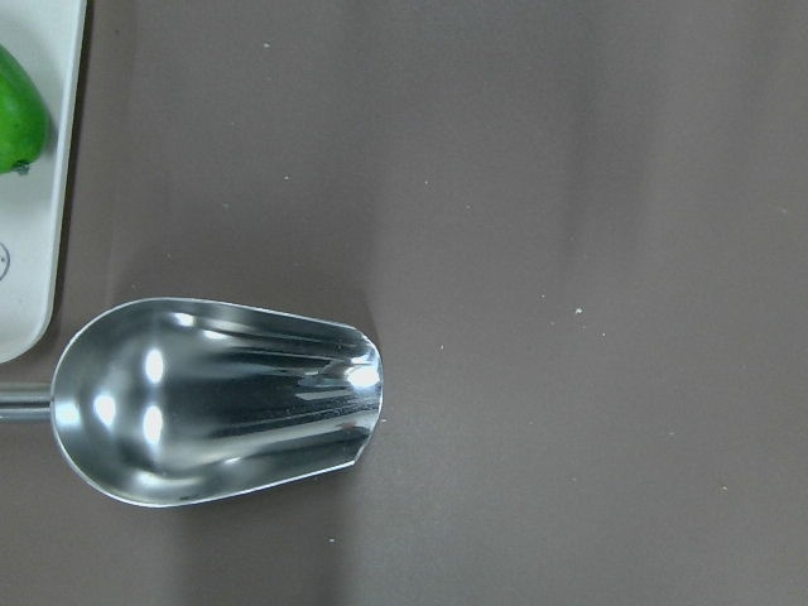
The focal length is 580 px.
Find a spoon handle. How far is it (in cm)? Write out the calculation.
Pixel: (23, 403)
Edge pixels: (25, 384), (25, 421)
Apparent size = 421 - 384 = 37 px
True size ≈ 1.7 cm
Distance = focal length * true size / apparent size = 580 * 1.7 / 37 = 26.6 cm
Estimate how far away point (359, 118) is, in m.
0.29
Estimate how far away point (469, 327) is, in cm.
29.8
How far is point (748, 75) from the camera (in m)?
0.28
